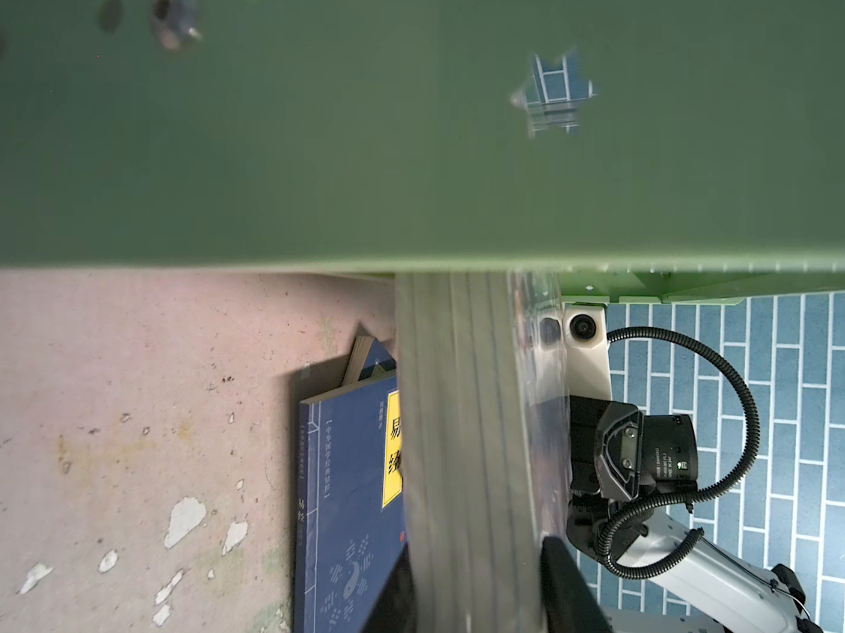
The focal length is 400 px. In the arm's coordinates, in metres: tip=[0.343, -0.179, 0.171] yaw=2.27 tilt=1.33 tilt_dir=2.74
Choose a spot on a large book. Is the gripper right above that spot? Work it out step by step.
Large book: pixel (350, 507)
Going straight down, the gripper lands at: (11, 487)
Offset right in the image: about 0.167 m
Offset up in the image: about -0.075 m
Image right, in the arm's axes = (cos(yaw), sin(yaw)) = (cos(2.27), sin(2.27)) = (-0.644, 0.765)
Image up, in the arm's axes = (-sin(yaw), cos(yaw)) = (-0.765, -0.644)
Move = offset right * image right + offset up * image up = 0.167 * (-0.644, 0.765) + (-0.075) * (-0.765, -0.644) = (-0.050, 0.176) m
Target = tip + move = (0.343, -0.179) + (-0.050, 0.176) = (0.293, -0.003) m
Distance to move = sqrt((-0.050)^2 + 0.176^2) = 0.183 m
Lined up (within 0.02 m)? 0.183 >= 0.02, so no
